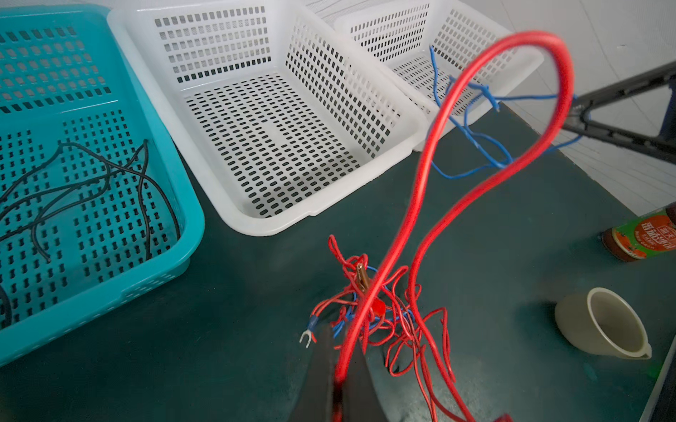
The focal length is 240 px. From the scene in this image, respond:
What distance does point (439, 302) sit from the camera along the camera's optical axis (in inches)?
12.02

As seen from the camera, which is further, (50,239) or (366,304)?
(50,239)

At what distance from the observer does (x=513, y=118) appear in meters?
0.524

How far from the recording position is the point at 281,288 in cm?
27.6

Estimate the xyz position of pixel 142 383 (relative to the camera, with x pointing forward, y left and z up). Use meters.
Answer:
(0.216, 0.175, -0.144)

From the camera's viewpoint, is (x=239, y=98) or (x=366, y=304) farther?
(x=239, y=98)

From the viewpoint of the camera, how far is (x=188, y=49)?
0.342 m

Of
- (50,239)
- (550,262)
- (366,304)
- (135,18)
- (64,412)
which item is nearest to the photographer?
(366,304)

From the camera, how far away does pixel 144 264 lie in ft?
0.539

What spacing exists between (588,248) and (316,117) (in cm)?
48.0

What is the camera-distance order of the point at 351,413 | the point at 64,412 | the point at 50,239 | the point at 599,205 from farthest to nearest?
the point at 599,205 > the point at 50,239 > the point at 64,412 > the point at 351,413

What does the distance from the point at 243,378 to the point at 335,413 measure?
214 mm

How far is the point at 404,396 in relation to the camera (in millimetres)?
252

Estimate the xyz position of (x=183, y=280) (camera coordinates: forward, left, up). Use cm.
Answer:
(25.9, 16.8, -7.0)

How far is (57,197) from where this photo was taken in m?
0.252

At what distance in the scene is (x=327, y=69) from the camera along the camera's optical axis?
377 millimetres

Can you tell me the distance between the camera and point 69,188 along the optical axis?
0.273 meters

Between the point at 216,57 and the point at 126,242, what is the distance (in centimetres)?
28.7

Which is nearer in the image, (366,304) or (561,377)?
(366,304)

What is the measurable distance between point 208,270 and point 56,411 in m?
0.145

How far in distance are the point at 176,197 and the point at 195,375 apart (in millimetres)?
158

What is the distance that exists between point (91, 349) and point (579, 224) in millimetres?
665

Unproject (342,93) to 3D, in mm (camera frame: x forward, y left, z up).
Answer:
(370, -6, 172)
